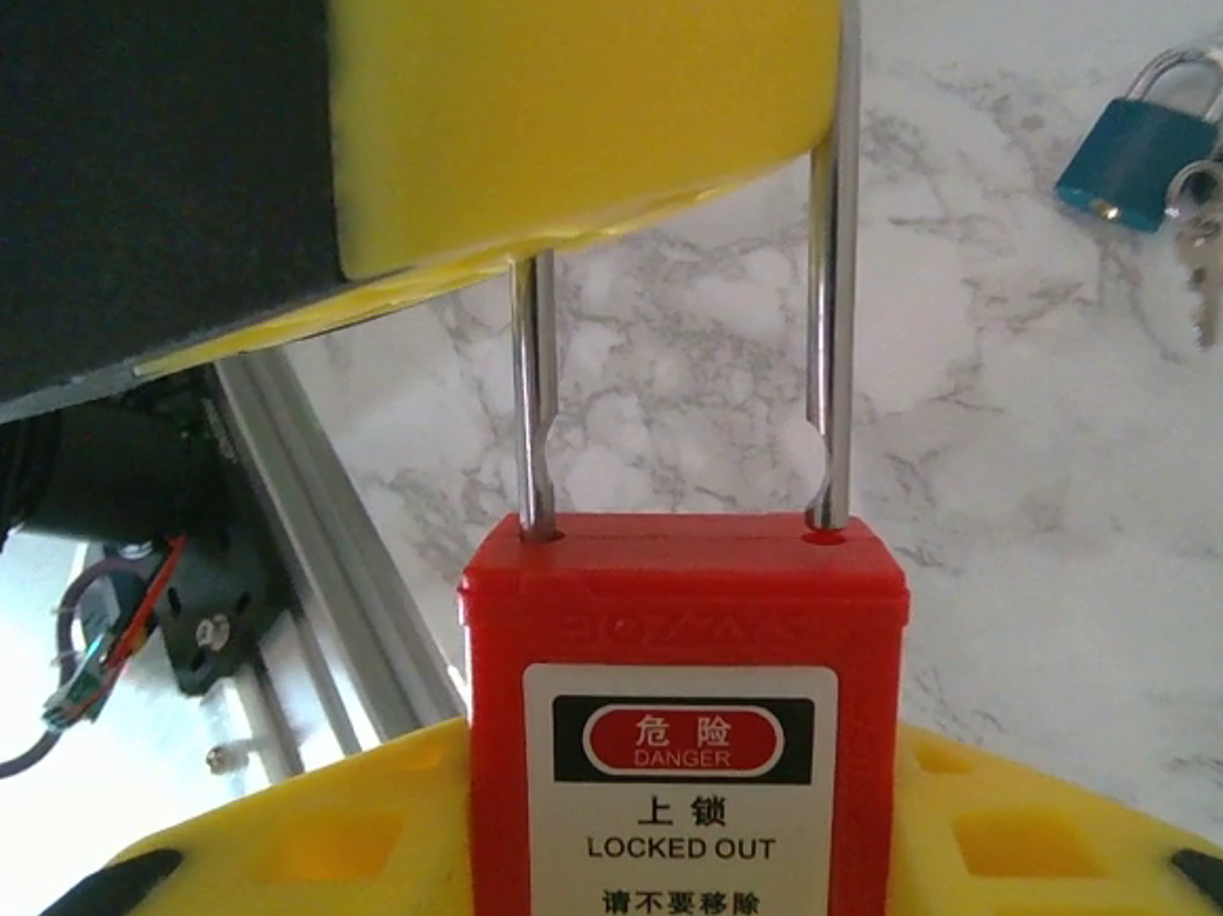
Operator: If the image is cropped to the columns between its right edge and the red lockout padlock near (685,672)'s center, is the blue padlock near (1144,140)'s center inside the crop?
Robot: yes
Operator: If the camera were pointing due north, would the shackle near (834,161) be west or east of the blue padlock near (1144,140)?
Robot: west
Operator: With +z pointing forward from the camera, does the blue padlock near (1144,140) have the lesser z coordinate compared with the shackle near (834,161)?
Robot: no
Operator: To focus on the shackle near (834,161) instead of the blue padlock near (1144,140), should a photographer set the lens farther or nearer?
Robot: nearer
